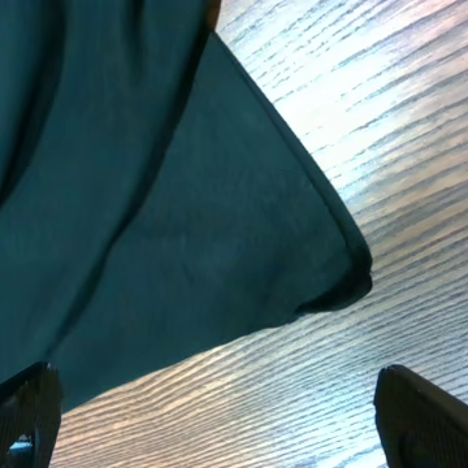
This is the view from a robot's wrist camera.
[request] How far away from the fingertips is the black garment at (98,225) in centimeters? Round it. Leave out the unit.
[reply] 14
